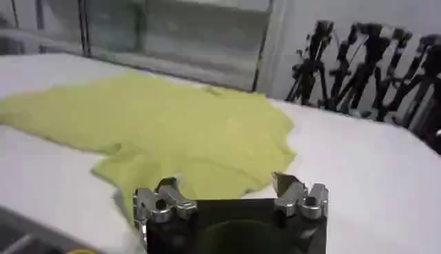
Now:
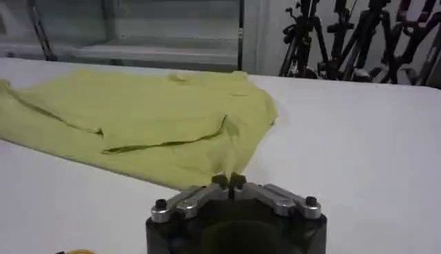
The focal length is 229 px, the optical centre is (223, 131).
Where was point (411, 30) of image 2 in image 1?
[398, 84]
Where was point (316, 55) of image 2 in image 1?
[318, 92]
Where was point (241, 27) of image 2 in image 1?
[260, 59]
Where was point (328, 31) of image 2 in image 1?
[330, 74]
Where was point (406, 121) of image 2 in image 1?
[378, 145]
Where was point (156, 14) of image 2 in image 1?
[183, 35]
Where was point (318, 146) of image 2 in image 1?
[317, 150]
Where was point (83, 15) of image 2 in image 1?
[120, 26]
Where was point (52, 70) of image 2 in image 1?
[107, 69]
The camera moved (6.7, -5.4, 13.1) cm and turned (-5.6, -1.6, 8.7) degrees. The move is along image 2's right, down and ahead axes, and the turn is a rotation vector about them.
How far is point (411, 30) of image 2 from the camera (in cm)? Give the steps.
In image 1: (398, 84)
Lens distortion: small
Without the rotation = (398, 84) rotated by (5.6, 1.6, -8.7) degrees = (403, 31)
Parallax in x = 403 - 411 = -8 px, too small to triangulate
Depth by eye: about 103.0 cm
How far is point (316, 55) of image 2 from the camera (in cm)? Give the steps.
In image 1: (318, 92)
Lens distortion: small
Without the rotation = (318, 92) rotated by (5.6, 1.6, -8.7) degrees = (319, 53)
Parallax in x = 319 - 316 = 3 px, too small to triangulate
Depth by eye: about 128.3 cm
